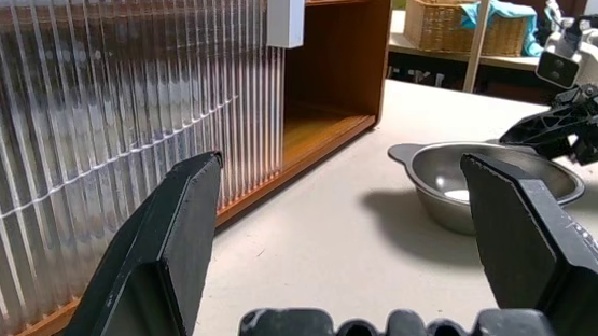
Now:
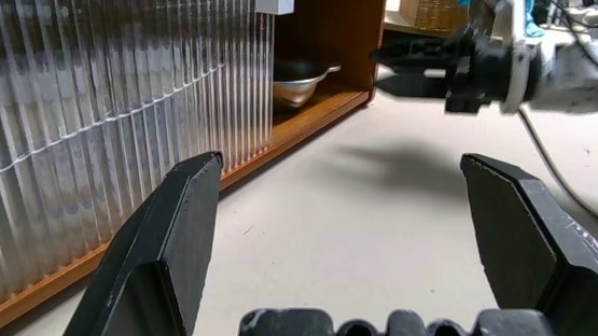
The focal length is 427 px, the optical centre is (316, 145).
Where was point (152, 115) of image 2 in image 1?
[172, 145]
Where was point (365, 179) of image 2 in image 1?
[373, 200]
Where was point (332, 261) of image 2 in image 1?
[342, 281]
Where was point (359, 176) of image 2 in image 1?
[367, 197]
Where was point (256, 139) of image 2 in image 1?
[268, 164]
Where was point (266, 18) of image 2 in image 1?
[277, 51]
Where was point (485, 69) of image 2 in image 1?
moved
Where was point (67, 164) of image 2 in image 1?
[95, 191]
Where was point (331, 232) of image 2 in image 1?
[341, 253]
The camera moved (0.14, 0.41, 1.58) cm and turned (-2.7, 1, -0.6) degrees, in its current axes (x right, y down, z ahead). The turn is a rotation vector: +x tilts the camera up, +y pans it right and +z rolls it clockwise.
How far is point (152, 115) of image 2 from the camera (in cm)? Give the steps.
In image 1: (172, 145)
Lens distortion: small
Corrected for the turn = (172, 145) rotated by (2.7, -1, 0.6) degrees = (164, 123)
Disparity in x = 164 - 152 = 12 px
Pixels from centre = 164 - 316 = -152 px
Depth = (focal length * move right - pixels from centre * move ahead) / disparity = (427 * 0.14 - (-152) * 1.58) / 12 = (59.78 - (-240.16)) / 12 = 299.94 / 12 = 25.0 cm
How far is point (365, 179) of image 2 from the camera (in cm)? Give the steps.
In image 1: (373, 200)
Lens distortion: small
Corrected for the turn = (373, 200) rotated by (2.7, -1, 0.6) degrees = (365, 180)
Disparity in y = 180 - 179 = 1 px, too small to triangulate
Estimated depth ~ 36.6 cm
